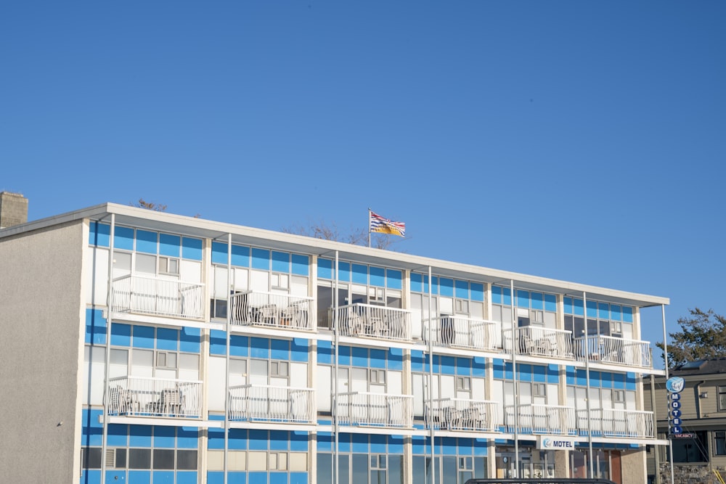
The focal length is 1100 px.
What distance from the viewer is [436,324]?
3928 cm

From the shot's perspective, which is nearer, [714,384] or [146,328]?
[146,328]

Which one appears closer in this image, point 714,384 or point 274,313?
point 274,313

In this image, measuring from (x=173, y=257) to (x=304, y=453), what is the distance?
7569 millimetres

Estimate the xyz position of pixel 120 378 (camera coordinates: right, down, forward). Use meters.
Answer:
(-6.63, 3.73, 30.02)

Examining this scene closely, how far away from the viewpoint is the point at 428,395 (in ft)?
126

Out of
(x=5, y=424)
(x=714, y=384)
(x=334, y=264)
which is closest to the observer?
(x=5, y=424)

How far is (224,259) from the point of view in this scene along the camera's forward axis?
113 ft

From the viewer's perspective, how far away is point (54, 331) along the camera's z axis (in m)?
31.1

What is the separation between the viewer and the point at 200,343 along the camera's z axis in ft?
109

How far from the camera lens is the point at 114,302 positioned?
3109 cm

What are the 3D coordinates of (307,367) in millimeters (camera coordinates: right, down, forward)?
(-1797, 4064, 35562)

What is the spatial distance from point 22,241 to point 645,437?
25.6 m

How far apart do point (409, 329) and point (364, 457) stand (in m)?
4.58

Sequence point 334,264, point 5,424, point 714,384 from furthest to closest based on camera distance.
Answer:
point 714,384 > point 334,264 > point 5,424

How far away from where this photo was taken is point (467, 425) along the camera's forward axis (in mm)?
38656

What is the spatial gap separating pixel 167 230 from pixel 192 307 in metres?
2.45

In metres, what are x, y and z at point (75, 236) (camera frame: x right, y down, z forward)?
(-8.15, -0.14, 31.20)

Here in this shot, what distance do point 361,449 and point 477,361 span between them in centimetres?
629

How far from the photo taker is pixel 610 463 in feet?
147

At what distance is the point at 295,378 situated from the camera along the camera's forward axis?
35156 mm

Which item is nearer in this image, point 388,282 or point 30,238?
point 30,238

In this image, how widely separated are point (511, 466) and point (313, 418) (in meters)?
9.80
